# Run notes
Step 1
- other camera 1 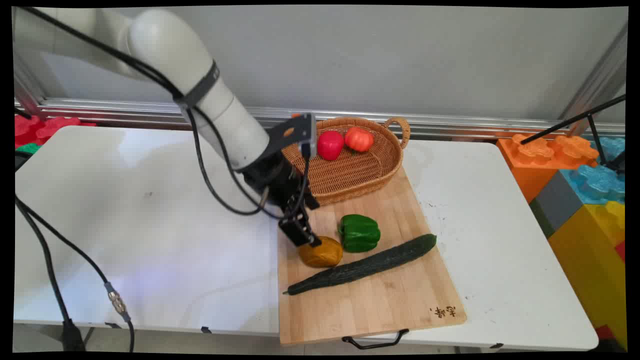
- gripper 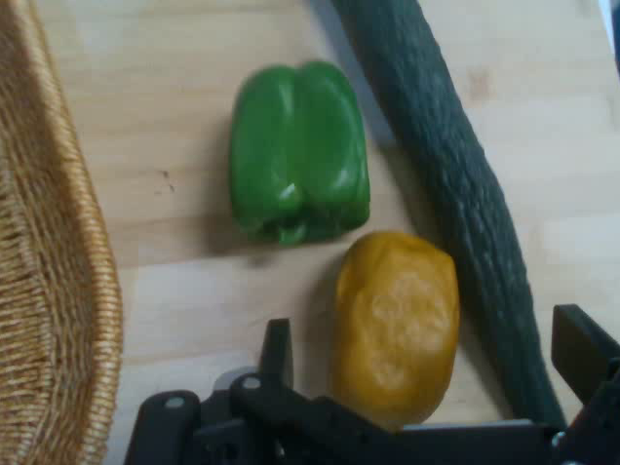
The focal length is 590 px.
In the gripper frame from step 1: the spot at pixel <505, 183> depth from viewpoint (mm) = 302
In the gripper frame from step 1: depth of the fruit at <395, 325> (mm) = 232
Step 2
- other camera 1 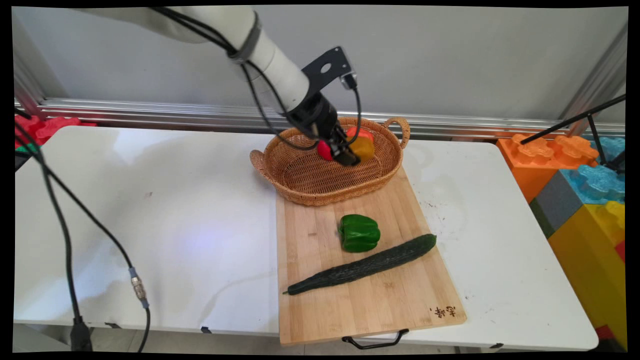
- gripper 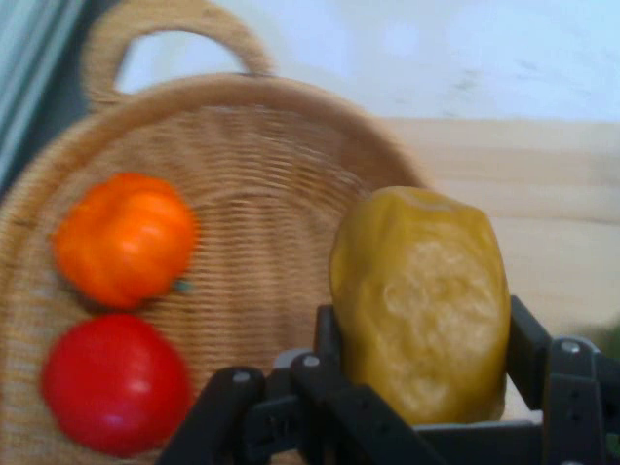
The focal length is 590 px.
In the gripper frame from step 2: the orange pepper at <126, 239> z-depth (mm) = 311
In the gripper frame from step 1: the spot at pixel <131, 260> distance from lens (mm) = 283
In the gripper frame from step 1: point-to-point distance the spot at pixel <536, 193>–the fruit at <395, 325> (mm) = 120
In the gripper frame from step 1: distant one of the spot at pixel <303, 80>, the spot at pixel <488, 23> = spot at pixel <488, 23>
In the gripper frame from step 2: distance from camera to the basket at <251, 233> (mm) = 367
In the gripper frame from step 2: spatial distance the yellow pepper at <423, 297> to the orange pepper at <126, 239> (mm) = 202
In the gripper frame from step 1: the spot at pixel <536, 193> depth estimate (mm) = 301
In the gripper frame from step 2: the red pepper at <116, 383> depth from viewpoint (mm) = 294
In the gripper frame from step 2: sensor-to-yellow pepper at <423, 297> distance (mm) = 153
